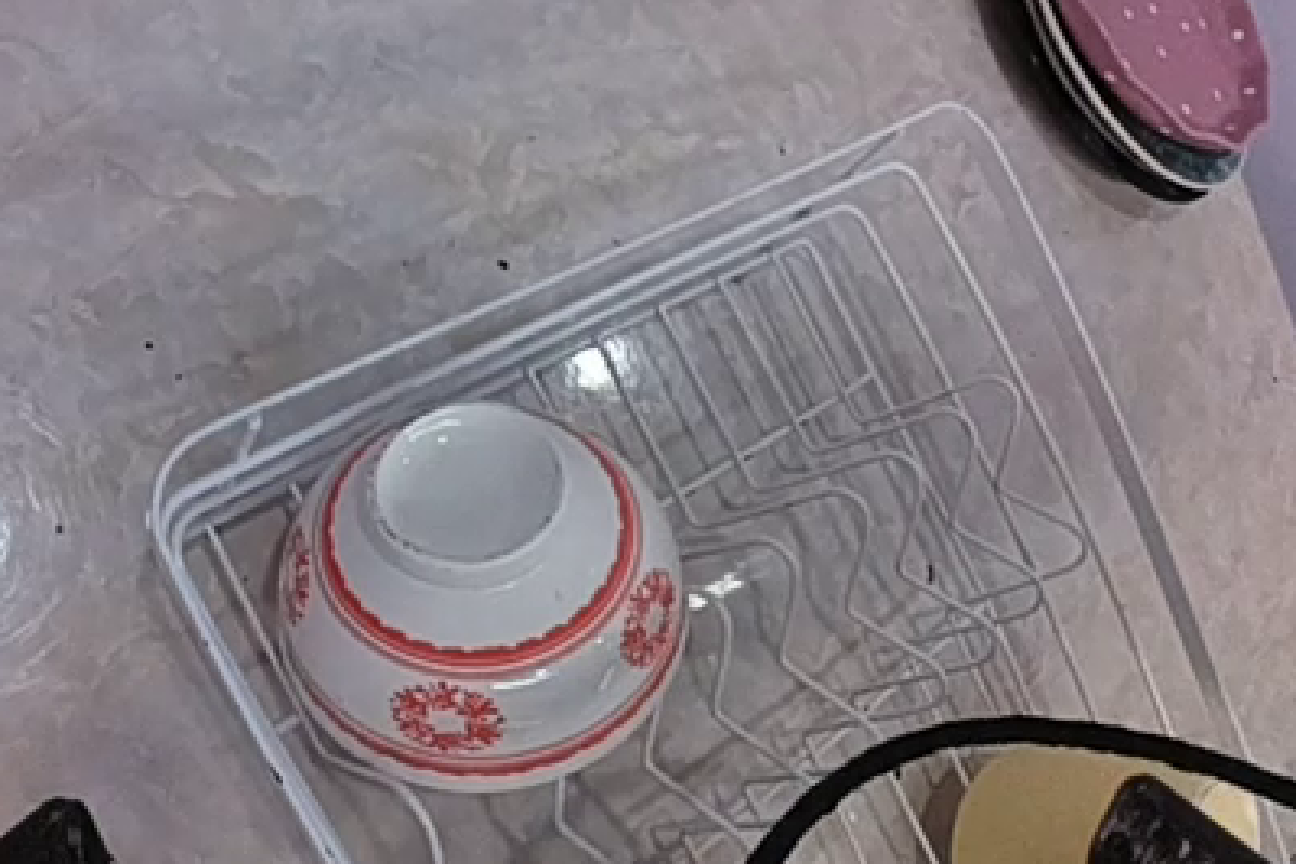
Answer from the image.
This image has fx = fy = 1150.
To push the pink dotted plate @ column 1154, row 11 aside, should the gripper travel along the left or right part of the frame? right
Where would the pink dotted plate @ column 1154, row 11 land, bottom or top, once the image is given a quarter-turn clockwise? bottom
